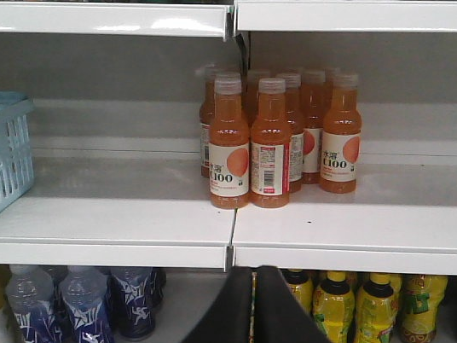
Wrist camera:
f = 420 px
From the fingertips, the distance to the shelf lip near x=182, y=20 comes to 0.40 m.
